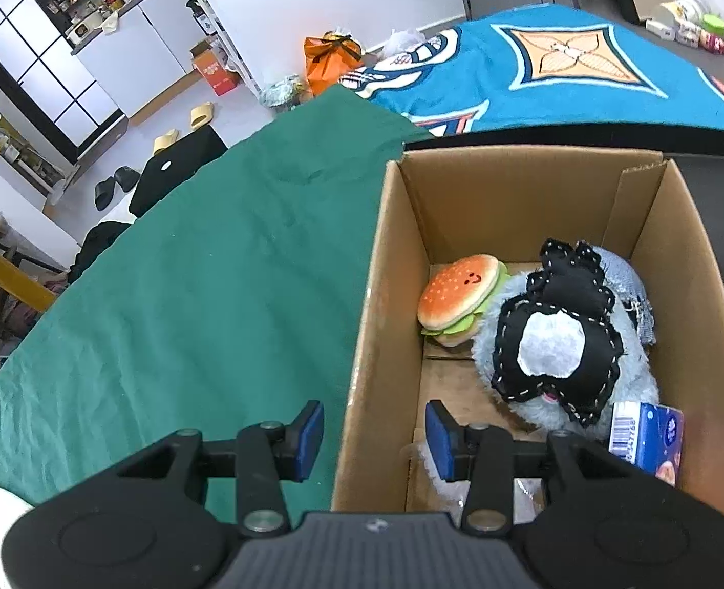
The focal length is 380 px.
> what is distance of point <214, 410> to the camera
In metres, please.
0.281 metres
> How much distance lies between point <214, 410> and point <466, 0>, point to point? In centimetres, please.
175.1 centimetres
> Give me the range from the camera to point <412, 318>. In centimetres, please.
20.4 centimetres
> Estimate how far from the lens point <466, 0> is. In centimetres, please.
123.5 centimetres
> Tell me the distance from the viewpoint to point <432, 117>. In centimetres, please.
36.5 centimetres
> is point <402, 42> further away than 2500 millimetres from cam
no
